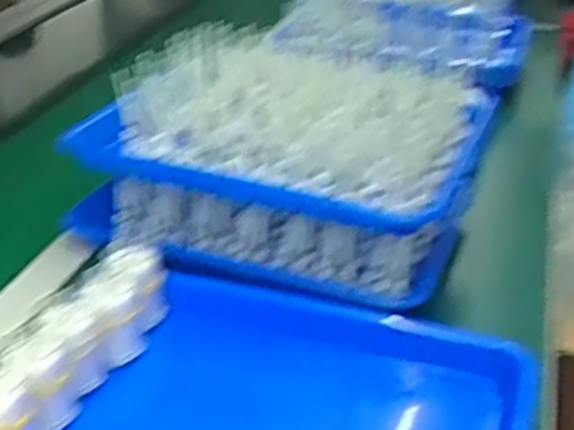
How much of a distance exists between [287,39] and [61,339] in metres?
0.856

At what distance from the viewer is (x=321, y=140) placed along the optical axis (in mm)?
707

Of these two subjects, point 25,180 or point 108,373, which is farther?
point 25,180

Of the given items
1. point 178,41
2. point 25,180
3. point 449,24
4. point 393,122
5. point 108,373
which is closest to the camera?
point 108,373

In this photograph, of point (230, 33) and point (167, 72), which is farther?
point (230, 33)

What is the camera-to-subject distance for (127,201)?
759mm

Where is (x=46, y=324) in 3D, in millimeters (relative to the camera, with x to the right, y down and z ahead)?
(-154, 70, 529)

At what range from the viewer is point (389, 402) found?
577 millimetres

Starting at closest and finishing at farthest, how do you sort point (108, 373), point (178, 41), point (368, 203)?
point (108, 373)
point (368, 203)
point (178, 41)

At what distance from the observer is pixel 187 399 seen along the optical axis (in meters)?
0.574

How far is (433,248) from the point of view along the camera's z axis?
0.738 m

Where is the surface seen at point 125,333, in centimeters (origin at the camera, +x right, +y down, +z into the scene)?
(-11.3, 8.3, 58.5)

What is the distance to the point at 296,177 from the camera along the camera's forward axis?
69.3 cm

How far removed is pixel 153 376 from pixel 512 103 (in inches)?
25.97

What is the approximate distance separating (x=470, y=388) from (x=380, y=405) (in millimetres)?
61

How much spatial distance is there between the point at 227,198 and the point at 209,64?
0.222 metres

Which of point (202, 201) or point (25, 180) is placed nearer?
point (202, 201)

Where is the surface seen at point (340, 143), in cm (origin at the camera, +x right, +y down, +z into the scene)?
(4.6, -6.2, 73.2)

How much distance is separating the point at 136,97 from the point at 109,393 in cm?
29.4

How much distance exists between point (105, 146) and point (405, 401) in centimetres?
34.6

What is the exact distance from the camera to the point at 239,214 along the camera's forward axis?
714 mm

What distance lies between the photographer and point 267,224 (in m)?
0.719

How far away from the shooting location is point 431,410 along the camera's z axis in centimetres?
56.5
